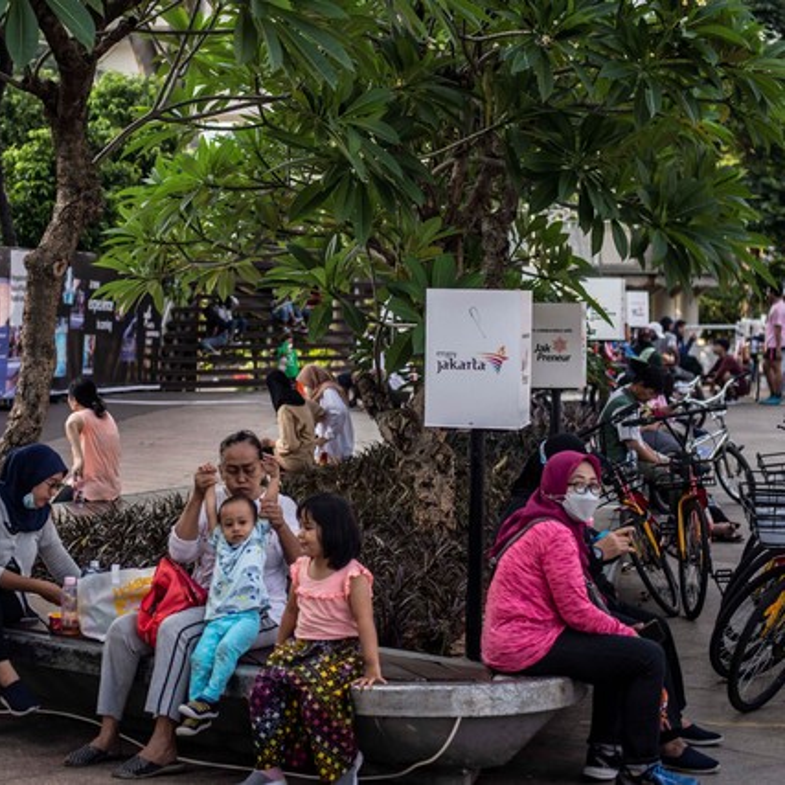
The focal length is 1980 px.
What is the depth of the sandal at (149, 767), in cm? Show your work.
Opposite edges: (116, 768), (186, 768)
Real size ≈ 29.7 cm
Apparent size = 186 − 116 = 70 px
Distance from the camera = focal length × real size ÷ apparent size = 1980 × 29.7 ÷ 70 = 840.1 cm
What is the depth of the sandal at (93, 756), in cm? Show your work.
Opposite edges: (63, 762), (122, 751)
Real size ≈ 26.5 cm
Apparent size = √((122 − 63)² + (762 − 751)²) = 60 px
Distance from the camera = focal length × real size ÷ apparent size = 1980 × 26.5 ÷ 60 = 874.5 cm
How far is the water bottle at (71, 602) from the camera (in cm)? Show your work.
Opposite edges: (69, 576), (71, 636)
Real size ≈ 27.8 cm
Apparent size = √((71 − 69)² + (636 − 576)²) = 60 px
Distance from the camera = focal length × real size ÷ apparent size = 1980 × 27.8 ÷ 60 = 917.4 cm
